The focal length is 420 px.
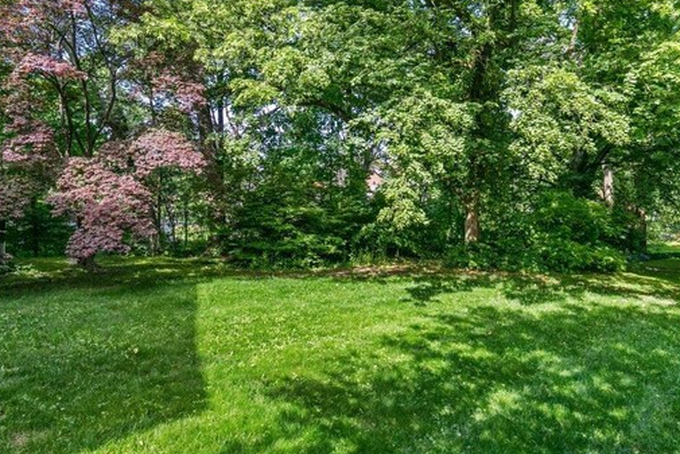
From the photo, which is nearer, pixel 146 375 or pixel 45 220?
pixel 146 375

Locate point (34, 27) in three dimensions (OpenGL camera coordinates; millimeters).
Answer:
(-6050, 3945, -7999)

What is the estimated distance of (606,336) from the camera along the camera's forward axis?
19.7 ft

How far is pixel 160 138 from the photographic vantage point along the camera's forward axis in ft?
27.6

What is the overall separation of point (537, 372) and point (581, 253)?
730 centimetres

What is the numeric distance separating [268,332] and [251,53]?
255 inches

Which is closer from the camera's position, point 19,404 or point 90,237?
point 19,404

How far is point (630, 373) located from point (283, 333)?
4117 mm

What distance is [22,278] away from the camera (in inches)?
380

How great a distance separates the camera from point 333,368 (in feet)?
15.4

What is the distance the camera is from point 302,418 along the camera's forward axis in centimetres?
367

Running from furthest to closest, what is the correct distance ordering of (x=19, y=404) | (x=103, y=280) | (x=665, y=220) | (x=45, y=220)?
1. (x=665, y=220)
2. (x=45, y=220)
3. (x=103, y=280)
4. (x=19, y=404)

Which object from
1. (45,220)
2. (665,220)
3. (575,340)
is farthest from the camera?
(665,220)

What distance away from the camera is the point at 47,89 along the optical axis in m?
9.84

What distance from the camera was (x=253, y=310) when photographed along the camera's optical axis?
702 cm

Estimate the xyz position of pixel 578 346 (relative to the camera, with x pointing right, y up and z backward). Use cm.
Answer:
(303, -152, -556)

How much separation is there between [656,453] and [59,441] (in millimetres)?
4564

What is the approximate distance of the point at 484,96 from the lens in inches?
409

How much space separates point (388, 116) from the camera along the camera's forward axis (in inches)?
323

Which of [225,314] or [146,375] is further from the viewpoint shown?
[225,314]

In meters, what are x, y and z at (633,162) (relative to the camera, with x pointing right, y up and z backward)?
(9.60, 2.14, -14.02)

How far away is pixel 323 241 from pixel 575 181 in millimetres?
8263

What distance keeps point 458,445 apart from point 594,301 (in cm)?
579
